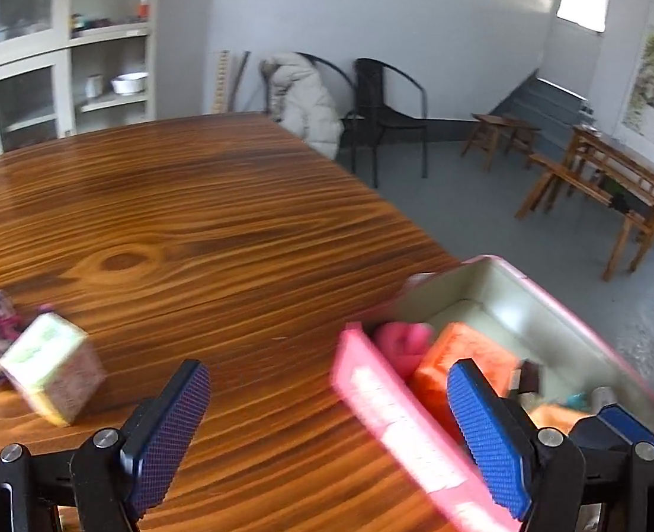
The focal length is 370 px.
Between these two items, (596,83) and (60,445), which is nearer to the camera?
(60,445)

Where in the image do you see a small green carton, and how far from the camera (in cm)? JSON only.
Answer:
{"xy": [53, 369], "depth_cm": 16.8}

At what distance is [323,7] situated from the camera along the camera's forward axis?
72.56 inches

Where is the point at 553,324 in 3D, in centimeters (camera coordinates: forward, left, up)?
(27.3, -19.8, -5.2)

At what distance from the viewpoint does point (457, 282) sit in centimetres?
30.7

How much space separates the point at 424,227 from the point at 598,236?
1.732 m

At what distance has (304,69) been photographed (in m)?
1.671

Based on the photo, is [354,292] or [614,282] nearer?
[354,292]

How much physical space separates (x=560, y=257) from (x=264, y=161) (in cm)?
215.1

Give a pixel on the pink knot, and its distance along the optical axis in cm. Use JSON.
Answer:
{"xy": [402, 343], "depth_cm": 25.5}

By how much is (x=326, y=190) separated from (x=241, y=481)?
385mm

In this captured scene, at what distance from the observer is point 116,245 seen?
0.335 metres

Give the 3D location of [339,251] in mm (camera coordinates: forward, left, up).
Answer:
(387, -13, 16)

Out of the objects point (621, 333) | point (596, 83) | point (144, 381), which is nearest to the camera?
point (144, 381)

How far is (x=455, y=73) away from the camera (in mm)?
2787

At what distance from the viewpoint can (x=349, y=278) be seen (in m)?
0.353

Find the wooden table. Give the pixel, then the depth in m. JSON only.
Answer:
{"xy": [180, 227], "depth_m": 0.376}

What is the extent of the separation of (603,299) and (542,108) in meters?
2.745

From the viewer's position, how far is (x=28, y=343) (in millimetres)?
175

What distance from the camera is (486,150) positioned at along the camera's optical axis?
307.9 cm
